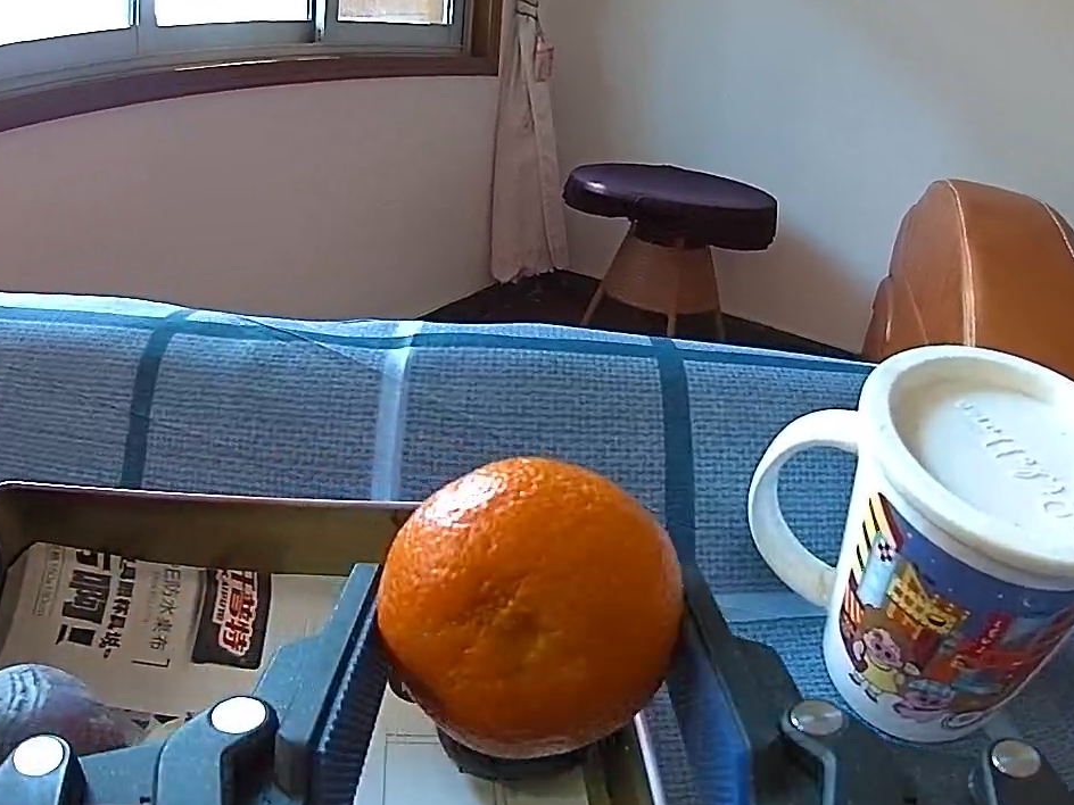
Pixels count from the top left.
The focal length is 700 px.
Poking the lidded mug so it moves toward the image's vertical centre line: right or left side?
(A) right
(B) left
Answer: A
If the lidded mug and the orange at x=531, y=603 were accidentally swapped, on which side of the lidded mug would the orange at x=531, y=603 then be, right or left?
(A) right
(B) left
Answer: A
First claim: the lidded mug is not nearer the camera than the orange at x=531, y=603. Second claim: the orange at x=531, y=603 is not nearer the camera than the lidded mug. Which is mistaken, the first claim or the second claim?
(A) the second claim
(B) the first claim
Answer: A
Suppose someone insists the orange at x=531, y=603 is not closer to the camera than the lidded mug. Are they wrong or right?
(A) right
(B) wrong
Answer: B
